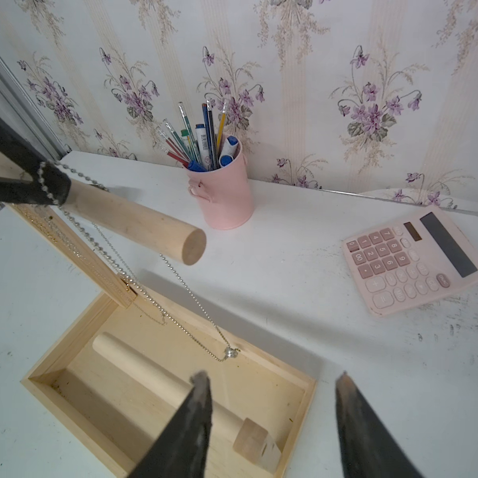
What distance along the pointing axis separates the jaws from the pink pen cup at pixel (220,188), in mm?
That'd be 318 millimetres.

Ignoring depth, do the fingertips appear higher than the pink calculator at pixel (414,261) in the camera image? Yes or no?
No.

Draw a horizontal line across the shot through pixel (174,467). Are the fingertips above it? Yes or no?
Yes.

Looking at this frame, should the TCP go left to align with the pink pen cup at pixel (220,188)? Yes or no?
yes

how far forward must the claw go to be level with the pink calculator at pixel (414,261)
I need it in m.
Close to 0.245 metres.

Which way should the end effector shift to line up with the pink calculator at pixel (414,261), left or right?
Going by the photo, right.

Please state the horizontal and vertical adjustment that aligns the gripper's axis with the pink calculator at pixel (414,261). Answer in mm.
It's 190 millimetres to the right and 98 millimetres down in the gripper's frame.

